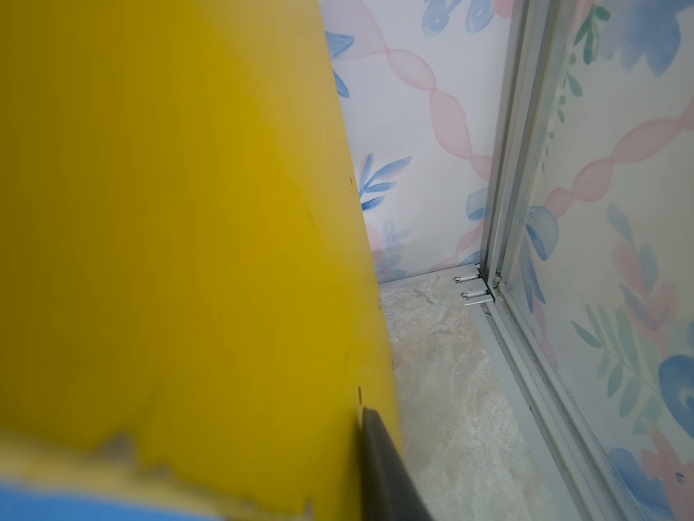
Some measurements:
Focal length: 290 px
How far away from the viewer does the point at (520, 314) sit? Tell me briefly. About 43.8cm.
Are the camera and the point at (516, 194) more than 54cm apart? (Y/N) N
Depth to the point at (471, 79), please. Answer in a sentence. It's roughly 30.3cm from the lens.
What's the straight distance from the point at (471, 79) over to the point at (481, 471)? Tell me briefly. Roughly 36.9cm.
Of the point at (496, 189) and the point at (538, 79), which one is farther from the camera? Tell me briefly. The point at (496, 189), by depth.
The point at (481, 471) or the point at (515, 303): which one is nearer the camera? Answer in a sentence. The closer one is the point at (481, 471).
